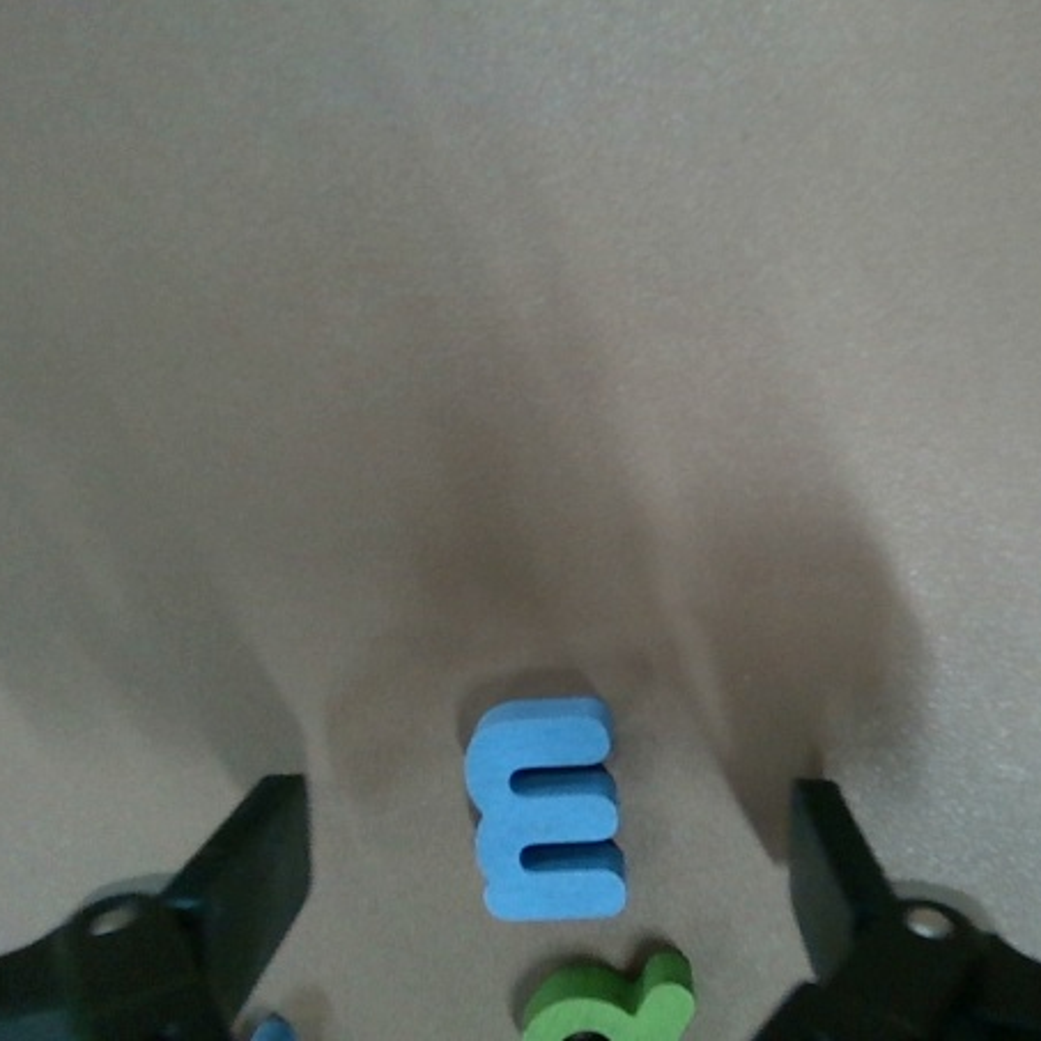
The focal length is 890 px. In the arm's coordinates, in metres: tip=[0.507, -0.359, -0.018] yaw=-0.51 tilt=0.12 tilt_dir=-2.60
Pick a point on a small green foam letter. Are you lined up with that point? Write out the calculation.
Small green foam letter: at (612, 1000)
Where the gripper would land: (548, 835)
Error right in the picture: about 0.012 m
Error up in the picture: about -0.021 m
Picture right, in the arm's axes = (cos(yaw), sin(yaw)) = (cos(-0.51), sin(-0.51)) = (0.873, -0.488)
Picture up, in the arm's axes = (-sin(yaw), cos(yaw)) = (0.488, 0.873)
Move = error right * picture right + error up * picture up = 0.012 * (0.873, -0.488) + (-0.021) * (0.488, 0.873) = (0.000, -0.024) m
Goal = tip + move = (0.507, -0.359) + (0.000, -0.024) = (0.507, -0.383) m
Length of the move = sqrt(0.000^2 + (-0.024)^2) = 0.024 m
Lined up (within 0.02 m)? 0.024 >= 0.02, so no
